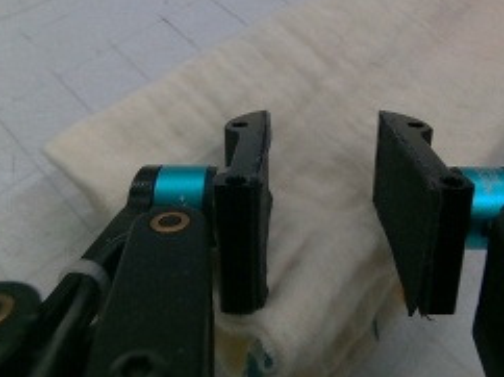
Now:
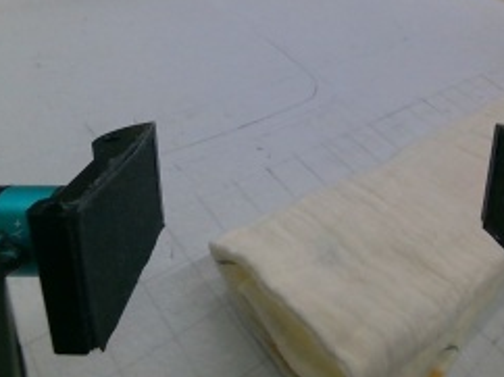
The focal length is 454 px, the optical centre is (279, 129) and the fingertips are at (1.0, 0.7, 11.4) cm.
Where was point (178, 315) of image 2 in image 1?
[20, 255]
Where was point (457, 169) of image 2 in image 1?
out of view
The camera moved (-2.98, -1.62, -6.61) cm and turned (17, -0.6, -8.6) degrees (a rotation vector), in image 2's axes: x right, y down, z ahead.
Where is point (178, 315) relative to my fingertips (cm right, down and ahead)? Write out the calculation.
Same point in image 1: (20, 255)
Lens distortion: small
Corrected for the turn = (20, 255) rotated by (-17, 0.6, 8.6) degrees = (-34, 368)
Parallax in x = -34 − 178 = -212 px
Pixels from centre = -34 − 279 = -313 px
Depth = (focal length × move right − pixels from centre × move ahead) ÷ parallax = (454 × (-2.98) − (-313) × (-6.61)) ÷ (-212) = (-1352.92 − 2068.93) ÷ (-212) = -3421.85 ÷ (-212) = 16.1 cm
Right of the camera = (x − centre x) × depth ÷ focal length = (178 − 279) × 16.1 ÷ 454 = -3.6 cm
Down from the camera = (y − centre y) × depth ÷ focal length = (315 − 129) × 16.1 ÷ 454 = 6.6 cm
Offset = (right, down, depth) − fingertips = (-3.6, 6.6, 16.1) − (1.0, 0.7, 11.4) = (-4.6, 5.9, 4.7) cm
Would closing now pinch that exact spot? no
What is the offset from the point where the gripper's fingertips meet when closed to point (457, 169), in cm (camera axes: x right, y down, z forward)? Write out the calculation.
Same point in image 1: out of view, so can't triangulate
Depth by eye ≈ 21.9 cm
Right of the camera = (x − centre x) × depth ÷ focal length = (457 − 279) × 21.9 ÷ 454 = 8.6 cm
Down from the camera = (y − centre y) × depth ÷ focal length = (169 − 129) × 21.9 ÷ 454 = 1.9 cm
Offset = (right, down, depth) − fingertips = (8.6, 1.9, 21.9) − (1.0, 0.7, 11.4) = (7.6, 1.2, 10.5) cm
Would closing now pinch that exact spot? no
